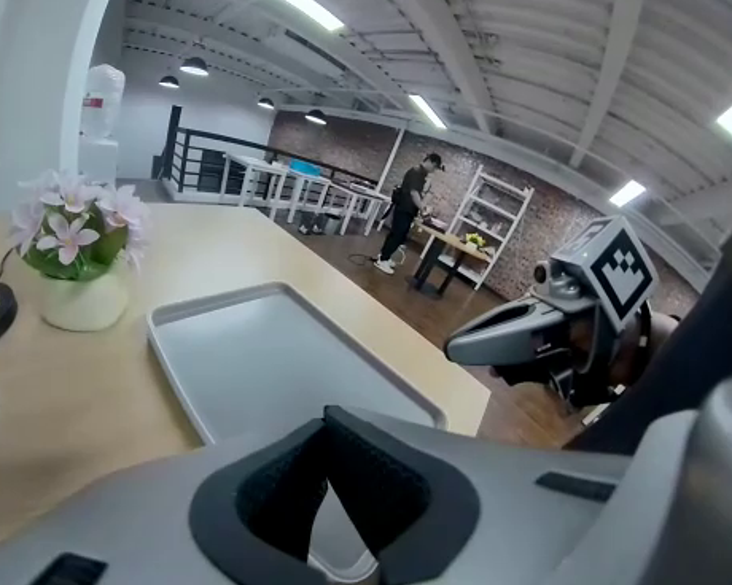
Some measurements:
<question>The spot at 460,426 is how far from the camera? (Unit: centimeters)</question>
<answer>The depth is 36.1 centimeters.</answer>
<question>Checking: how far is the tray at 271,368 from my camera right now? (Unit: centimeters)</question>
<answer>I'd estimate 29.1 centimeters.</answer>
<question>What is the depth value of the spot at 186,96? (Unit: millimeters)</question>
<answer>Estimated at 3232 millimeters.</answer>
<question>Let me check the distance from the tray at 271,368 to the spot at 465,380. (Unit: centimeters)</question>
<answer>About 39.0 centimeters.</answer>
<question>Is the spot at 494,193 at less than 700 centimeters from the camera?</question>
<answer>Yes.</answer>
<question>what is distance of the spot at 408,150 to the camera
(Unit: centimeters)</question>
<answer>Looks like 497.4 centimeters.</answer>
